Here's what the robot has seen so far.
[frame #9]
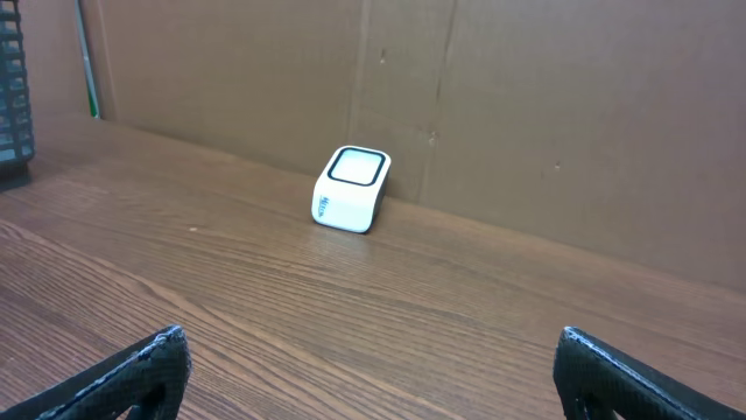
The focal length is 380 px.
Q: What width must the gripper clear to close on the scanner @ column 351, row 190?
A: around 9.6 centimetres
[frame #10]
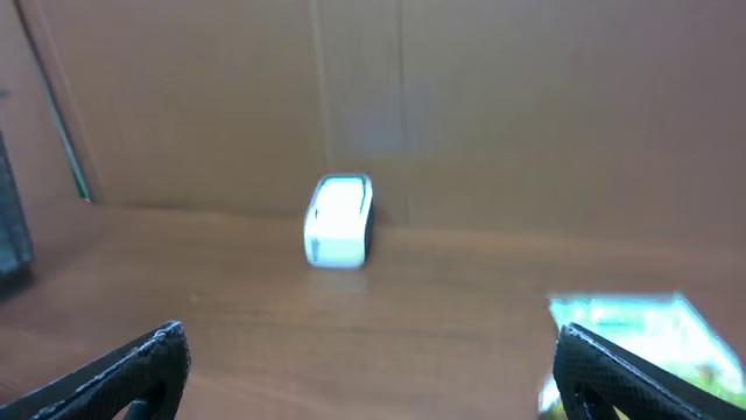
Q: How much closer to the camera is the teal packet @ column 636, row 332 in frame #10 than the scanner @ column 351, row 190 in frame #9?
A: 17.9 centimetres
